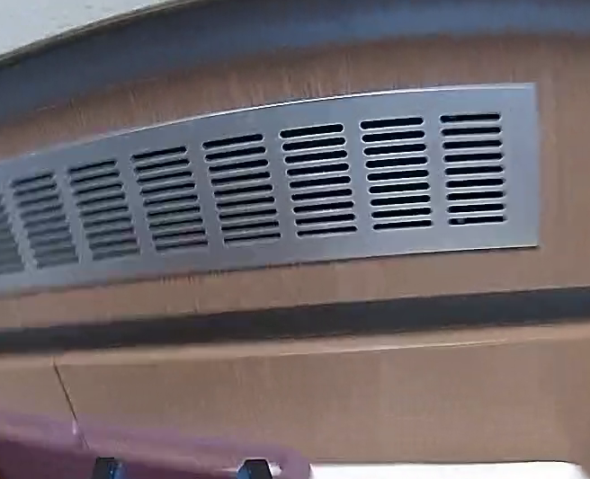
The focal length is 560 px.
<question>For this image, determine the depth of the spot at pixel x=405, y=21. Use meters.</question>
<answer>Roughly 0.235 m.</answer>
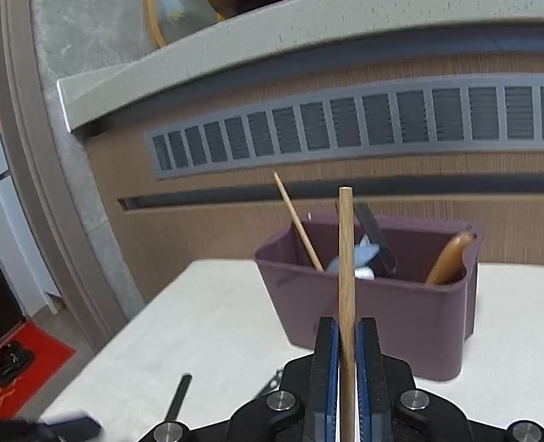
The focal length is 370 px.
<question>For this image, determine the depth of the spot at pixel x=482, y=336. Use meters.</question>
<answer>Roughly 0.282 m.</answer>
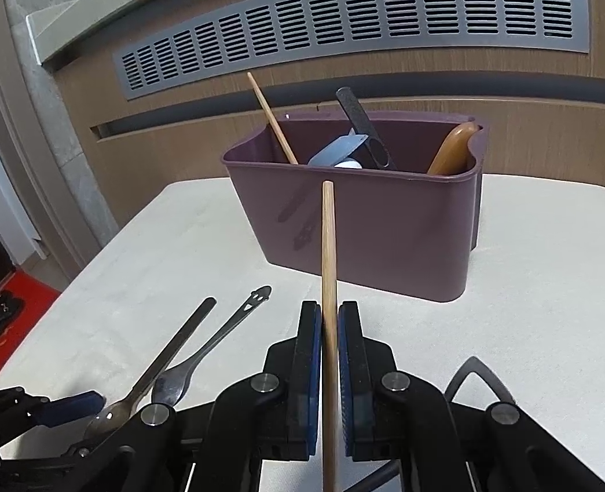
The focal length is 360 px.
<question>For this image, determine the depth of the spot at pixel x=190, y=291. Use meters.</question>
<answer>Roughly 0.315 m.</answer>
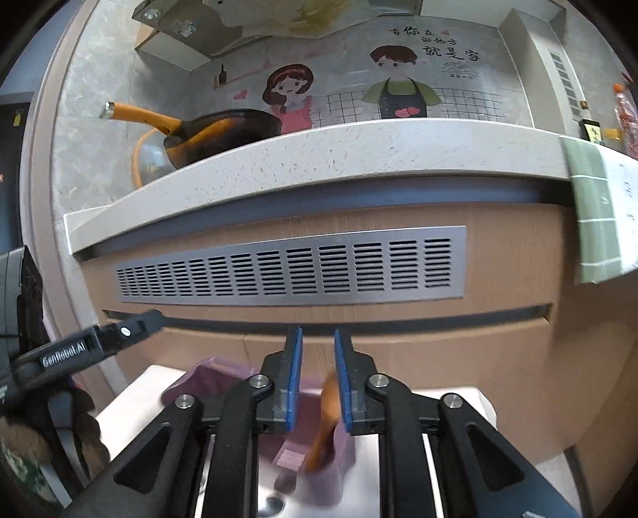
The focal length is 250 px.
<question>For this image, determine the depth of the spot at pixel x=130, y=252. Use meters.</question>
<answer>Roughly 0.343 m.</answer>
